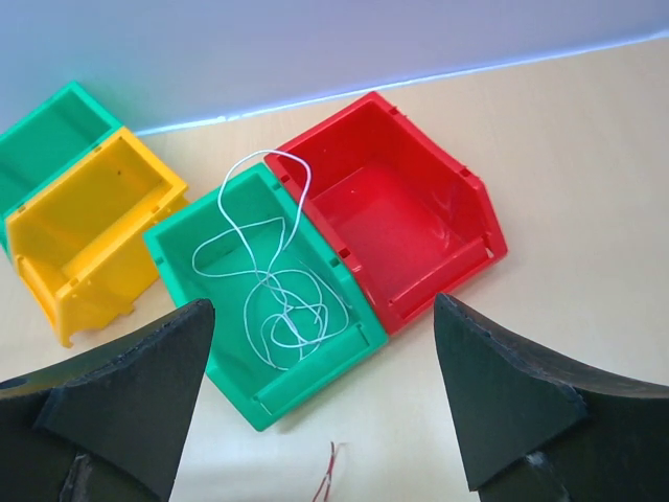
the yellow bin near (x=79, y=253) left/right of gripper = left
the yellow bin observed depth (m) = 0.44
